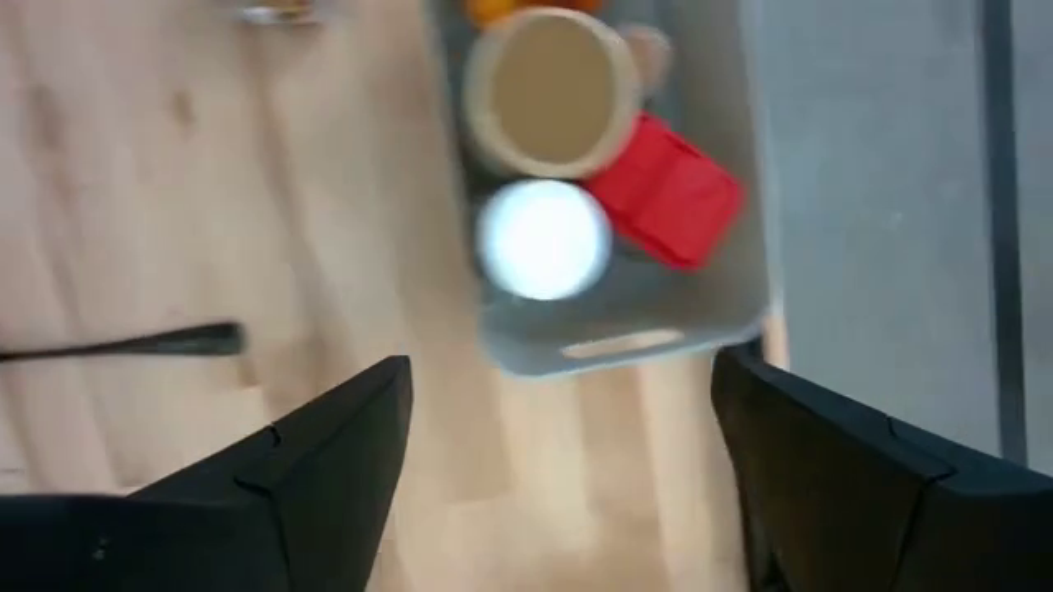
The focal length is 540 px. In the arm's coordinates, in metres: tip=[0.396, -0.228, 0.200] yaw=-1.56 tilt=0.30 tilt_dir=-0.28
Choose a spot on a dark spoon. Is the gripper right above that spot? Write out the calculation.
Dark spoon: pixel (209, 339)
Where the gripper would land: (511, 302)
Offset right in the image: about -0.167 m
Offset up in the image: about -0.021 m
Image right, in the arm's axes = (cos(yaw), sin(yaw)) = (cos(-1.56), sin(-1.56)) = (0.011, -1.000)
Image up, in the arm's axes = (-sin(yaw), cos(yaw)) = (1.000, 0.011)
Move = offset right * image right + offset up * image up = -0.167 * (0.011, -1.000) + (-0.021) * (1.000, 0.011) = (-0.023, 0.167) m
Goal = tip + move = (0.396, -0.228) + (-0.023, 0.167) = (0.373, -0.061) m
Length of the move = sqrt((-0.023)^2 + 0.167^2) = 0.169 m
Lined up (within 0.02 m)? 0.169 >= 0.02, so no
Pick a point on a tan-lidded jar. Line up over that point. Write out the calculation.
Tan-lidded jar: pixel (553, 97)
Where the gripper would land: (511, 302)
Offset right in the image: about 0.008 m
Offset up in the image: about 0.083 m
Image right, in the arm's axes = (cos(yaw), sin(yaw)) = (cos(-1.56), sin(-1.56)) = (0.011, -1.000)
Image up, in the arm's axes = (-sin(yaw), cos(yaw)) = (1.000, 0.011)
Move = offset right * image right + offset up * image up = 0.008 * (0.011, -1.000) + 0.083 * (1.000, 0.011) = (0.083, -0.007) m
Goal = tip + move = (0.396, -0.228) + (0.083, -0.007) = (0.479, -0.235) m
Length of the move = sqrt(0.083^2 + (-0.007)^2) = 0.083 m
Lined up to begin with (within 0.02 m)? 0.083 >= 0.02, so no
